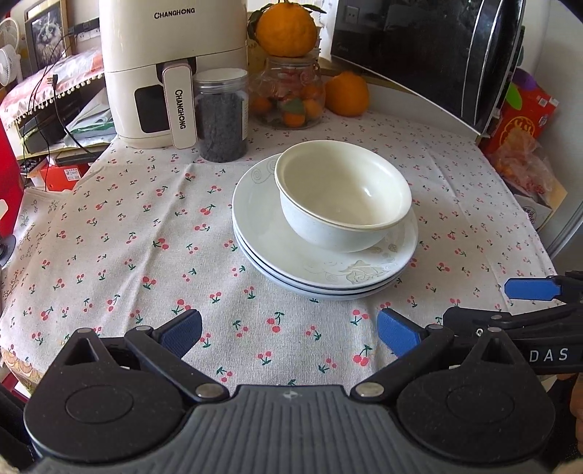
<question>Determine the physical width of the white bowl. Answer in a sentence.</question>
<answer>I'd put it at 10.5 cm.</answer>
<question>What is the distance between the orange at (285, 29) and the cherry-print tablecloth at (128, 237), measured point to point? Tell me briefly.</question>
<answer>Looks like 34.8 cm.</answer>
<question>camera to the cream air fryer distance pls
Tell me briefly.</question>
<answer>Around 25.9 cm.</answer>
